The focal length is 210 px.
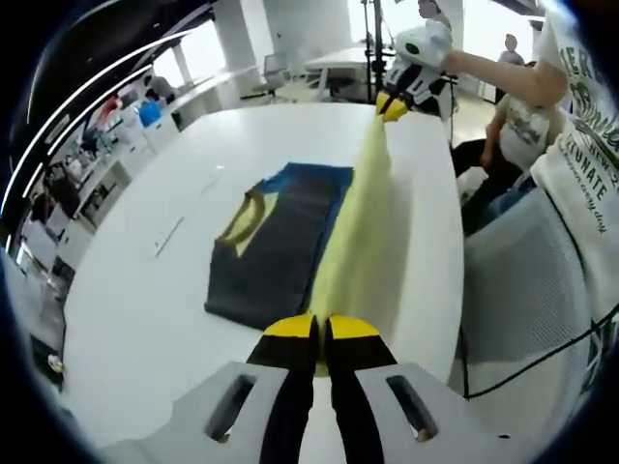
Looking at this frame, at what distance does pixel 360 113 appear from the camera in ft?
1.949

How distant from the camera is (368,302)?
0.261 m

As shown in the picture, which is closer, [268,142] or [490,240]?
[490,240]

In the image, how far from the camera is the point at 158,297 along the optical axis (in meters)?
0.295

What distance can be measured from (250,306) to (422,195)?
1.159 feet

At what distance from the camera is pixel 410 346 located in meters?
0.214

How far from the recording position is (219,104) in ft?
7.429

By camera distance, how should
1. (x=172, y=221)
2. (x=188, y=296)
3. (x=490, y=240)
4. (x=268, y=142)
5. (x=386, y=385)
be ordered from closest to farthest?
1. (x=386, y=385)
2. (x=490, y=240)
3. (x=188, y=296)
4. (x=172, y=221)
5. (x=268, y=142)

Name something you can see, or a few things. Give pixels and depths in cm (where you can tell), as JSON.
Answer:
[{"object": "white table", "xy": [135, 301]}, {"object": "garment", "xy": [280, 242], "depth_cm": 32.8}]

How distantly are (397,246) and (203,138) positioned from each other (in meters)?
0.792

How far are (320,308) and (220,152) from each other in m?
0.613

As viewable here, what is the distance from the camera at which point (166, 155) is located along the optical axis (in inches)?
26.57

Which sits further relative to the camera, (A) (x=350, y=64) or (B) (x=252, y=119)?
(A) (x=350, y=64)

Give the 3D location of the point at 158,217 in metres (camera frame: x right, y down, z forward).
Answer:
(-0.436, -0.034, 0.432)

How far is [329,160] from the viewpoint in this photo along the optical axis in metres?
0.447

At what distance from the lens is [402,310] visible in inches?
9.60

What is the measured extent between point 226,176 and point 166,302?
1.088 ft

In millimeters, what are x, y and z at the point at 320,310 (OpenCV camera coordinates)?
(1, 51, 121)
